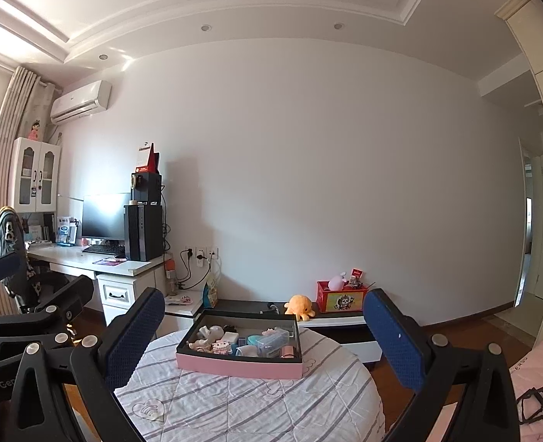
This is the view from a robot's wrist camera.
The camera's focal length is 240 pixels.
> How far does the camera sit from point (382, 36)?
4.6 feet
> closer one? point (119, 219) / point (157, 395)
point (157, 395)
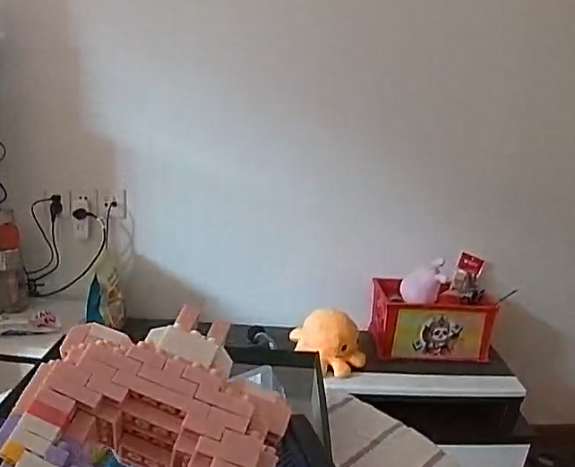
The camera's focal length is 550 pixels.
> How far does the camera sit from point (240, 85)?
4.9 feet
